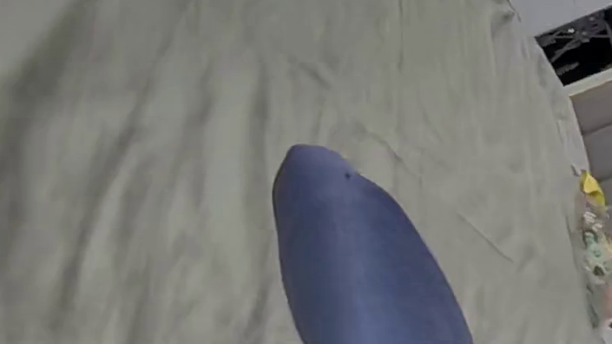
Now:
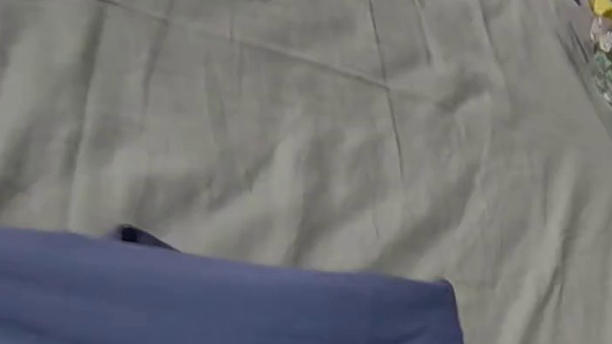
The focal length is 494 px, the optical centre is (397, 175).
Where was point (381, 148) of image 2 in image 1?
[499, 295]
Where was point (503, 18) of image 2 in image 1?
[542, 195]
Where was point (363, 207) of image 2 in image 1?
[494, 335]
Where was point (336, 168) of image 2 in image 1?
[486, 308]
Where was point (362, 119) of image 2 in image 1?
[493, 274]
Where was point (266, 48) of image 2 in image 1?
[460, 212]
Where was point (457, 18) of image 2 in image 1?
[525, 195]
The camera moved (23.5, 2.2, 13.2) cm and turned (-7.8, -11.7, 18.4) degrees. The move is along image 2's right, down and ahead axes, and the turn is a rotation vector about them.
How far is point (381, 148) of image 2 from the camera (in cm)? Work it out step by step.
Same point in image 1: (499, 295)
Lens distortion: small
Without the rotation = (499, 295) rotated by (7.8, 11.7, -18.4) degrees = (630, 176)
Disparity in x = 630 - 381 = 249 px
Pixels from centre = 630 - 397 = 233 px
Depth = (focal length * move right - pixels from centre * move ahead) / disparity = (494 * 23.5 - 233 * 13.2) / 249 = (11609 - 3075.6) / 249 = 8533.4 / 249 = 34.3 cm
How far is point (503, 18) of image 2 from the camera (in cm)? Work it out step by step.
Same point in image 1: (542, 195)
Lens distortion: too large to triangulate
Estimated depth ~ 56.7 cm
